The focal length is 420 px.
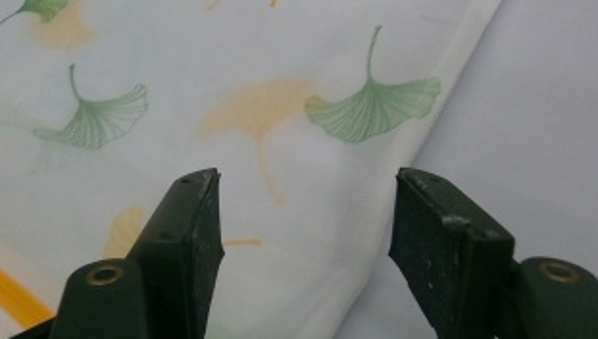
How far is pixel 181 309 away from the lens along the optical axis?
7.0 cm

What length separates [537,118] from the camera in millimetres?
163

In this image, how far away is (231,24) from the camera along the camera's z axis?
218 millimetres

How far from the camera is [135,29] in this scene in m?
0.23

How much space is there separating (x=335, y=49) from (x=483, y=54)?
0.06 m

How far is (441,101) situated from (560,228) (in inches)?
2.55

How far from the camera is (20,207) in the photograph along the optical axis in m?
0.18

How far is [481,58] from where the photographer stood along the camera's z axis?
181 mm

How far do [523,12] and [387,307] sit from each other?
0.14 meters

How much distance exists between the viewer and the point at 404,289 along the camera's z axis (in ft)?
0.47

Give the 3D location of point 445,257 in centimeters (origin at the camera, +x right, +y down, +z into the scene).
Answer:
(2.6, 1.6, 7.5)

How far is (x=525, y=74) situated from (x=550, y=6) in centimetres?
3.9

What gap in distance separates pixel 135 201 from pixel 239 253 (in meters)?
0.05

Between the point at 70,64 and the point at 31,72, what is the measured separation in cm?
2.4

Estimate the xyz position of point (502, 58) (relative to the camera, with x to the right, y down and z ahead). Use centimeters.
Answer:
(8.5, -4.6, 17.9)

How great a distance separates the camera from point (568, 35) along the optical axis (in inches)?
7.05

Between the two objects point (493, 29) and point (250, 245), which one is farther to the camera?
point (493, 29)

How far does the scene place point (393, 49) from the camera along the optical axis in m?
0.19

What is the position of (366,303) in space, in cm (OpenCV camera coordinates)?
(2.3, 4.6, 14.1)

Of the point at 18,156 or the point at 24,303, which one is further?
the point at 18,156

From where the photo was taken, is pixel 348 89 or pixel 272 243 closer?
pixel 272 243
